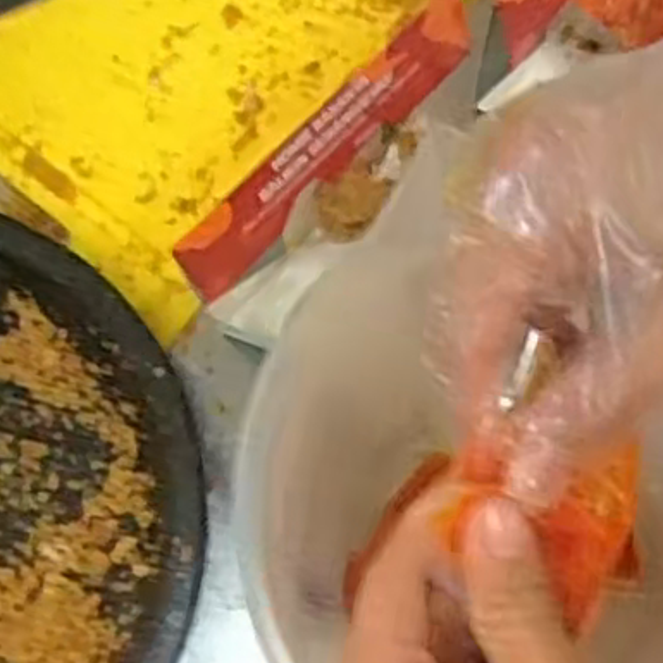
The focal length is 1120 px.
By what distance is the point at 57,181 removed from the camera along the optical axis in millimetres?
644

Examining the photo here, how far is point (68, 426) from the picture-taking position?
593mm

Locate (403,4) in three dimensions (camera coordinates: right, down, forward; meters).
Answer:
(0.042, -0.189, 0.656)

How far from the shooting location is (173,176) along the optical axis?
639 mm

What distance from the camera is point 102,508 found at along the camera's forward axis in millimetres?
579

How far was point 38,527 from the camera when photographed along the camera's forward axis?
23.02 inches

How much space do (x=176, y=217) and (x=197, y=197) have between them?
0.054 ft

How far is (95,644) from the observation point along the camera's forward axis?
557 mm

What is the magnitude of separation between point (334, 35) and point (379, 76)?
0.16 m

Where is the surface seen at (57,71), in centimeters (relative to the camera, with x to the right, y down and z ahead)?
(-15.7, -14.8, 65.5)

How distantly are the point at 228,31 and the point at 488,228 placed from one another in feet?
1.46

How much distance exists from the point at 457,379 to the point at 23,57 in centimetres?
47.1

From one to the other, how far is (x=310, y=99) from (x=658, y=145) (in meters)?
0.42

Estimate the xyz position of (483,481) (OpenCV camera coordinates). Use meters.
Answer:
(0.038, 0.038, 0.278)

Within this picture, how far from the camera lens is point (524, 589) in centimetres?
25.7

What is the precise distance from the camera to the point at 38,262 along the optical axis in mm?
589

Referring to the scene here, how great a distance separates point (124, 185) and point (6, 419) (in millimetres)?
147

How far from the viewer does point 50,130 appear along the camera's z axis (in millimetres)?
649
